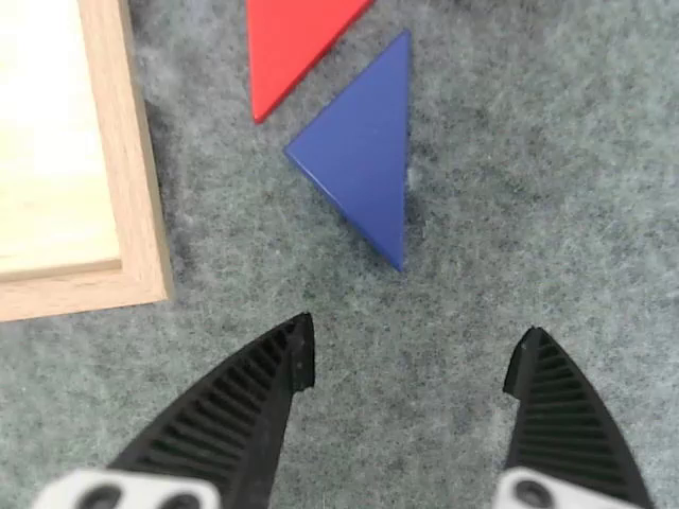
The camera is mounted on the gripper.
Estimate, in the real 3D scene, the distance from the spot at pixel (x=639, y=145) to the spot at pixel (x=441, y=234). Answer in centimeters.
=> 6.9
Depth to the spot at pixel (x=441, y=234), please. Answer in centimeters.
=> 14.7
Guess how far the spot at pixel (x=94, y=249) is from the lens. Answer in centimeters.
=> 13.7
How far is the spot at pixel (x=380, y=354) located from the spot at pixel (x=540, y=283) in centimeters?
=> 5.6
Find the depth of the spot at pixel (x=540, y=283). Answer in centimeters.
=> 15.2
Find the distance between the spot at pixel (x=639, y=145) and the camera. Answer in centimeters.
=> 15.1
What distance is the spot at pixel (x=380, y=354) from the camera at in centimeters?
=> 15.0
